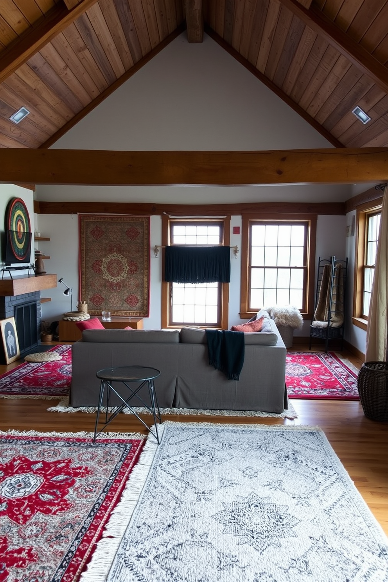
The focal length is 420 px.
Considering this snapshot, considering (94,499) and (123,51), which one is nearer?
(94,499)

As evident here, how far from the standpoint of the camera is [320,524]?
234 centimetres

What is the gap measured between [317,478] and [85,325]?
284 cm

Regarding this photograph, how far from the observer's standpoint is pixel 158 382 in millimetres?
4031

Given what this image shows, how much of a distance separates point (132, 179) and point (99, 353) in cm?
179

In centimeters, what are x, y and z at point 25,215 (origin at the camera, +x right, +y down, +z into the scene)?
(-266, -119, 657)

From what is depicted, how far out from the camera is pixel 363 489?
273cm

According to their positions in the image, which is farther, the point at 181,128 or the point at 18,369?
the point at 181,128

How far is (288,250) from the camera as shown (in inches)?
289

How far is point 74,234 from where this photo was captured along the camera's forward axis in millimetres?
7461

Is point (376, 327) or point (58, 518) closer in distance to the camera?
point (58, 518)

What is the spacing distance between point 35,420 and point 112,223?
4320 mm

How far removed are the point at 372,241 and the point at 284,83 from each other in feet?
8.73

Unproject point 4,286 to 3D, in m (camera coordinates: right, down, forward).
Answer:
(-2.50, -0.06, 5.52)

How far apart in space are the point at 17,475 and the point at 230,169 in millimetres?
3267

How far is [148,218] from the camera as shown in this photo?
289 inches

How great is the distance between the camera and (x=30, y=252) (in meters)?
6.73

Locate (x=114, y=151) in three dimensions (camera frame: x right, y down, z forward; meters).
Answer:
(-0.82, -1.43, 4.30)

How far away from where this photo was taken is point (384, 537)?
2.24m

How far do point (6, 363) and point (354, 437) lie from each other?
447 cm

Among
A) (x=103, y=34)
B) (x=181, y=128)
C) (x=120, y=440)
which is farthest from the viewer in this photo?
(x=181, y=128)

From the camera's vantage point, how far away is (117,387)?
159 inches

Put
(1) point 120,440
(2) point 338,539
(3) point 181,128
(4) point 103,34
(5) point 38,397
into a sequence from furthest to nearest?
1. (3) point 181,128
2. (4) point 103,34
3. (5) point 38,397
4. (1) point 120,440
5. (2) point 338,539
